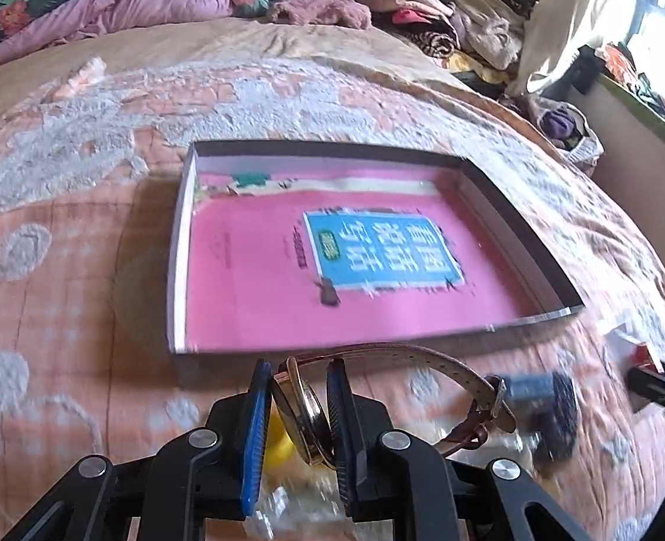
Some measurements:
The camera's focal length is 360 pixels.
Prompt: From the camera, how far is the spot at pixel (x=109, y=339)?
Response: The camera sees the spot at pixel (x=109, y=339) at a depth of 19.1 centimeters.

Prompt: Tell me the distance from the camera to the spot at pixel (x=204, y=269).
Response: The picture puts the spot at pixel (x=204, y=269) at a depth of 24.6 centimeters.

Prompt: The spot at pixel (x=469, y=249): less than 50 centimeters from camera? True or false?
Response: true

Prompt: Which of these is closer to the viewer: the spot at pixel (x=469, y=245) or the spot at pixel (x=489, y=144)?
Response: Comparing the spot at pixel (x=469, y=245) with the spot at pixel (x=489, y=144), the nearer to the camera is the spot at pixel (x=469, y=245).

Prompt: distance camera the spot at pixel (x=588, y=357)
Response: The distance between the lens and the spot at pixel (x=588, y=357) is 25.9 centimeters.

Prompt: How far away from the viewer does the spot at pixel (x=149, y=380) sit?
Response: The distance from the camera to the spot at pixel (x=149, y=380) is 18.1 centimeters.

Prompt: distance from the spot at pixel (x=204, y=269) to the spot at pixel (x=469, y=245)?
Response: In the real scene, the spot at pixel (x=204, y=269) and the spot at pixel (x=469, y=245) are separated by 23.6 centimeters, point to point.

